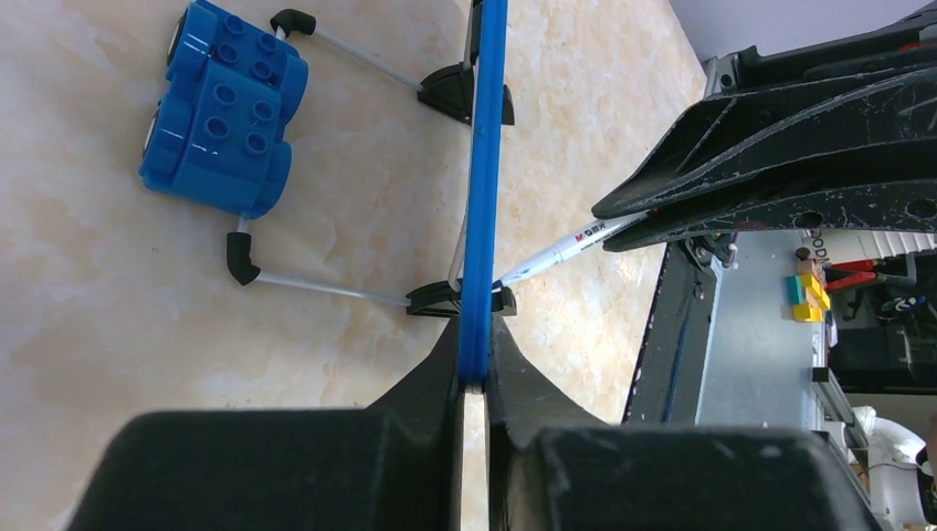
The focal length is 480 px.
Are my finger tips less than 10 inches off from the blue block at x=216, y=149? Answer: yes
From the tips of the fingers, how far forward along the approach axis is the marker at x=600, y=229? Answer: 0.070 metres in the pointing direction.
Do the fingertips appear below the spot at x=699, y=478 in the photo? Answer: No.
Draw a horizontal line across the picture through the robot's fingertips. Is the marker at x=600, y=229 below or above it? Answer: In the picture, the marker at x=600, y=229 is above the robot's fingertips.
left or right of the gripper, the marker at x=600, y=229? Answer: My answer: right.
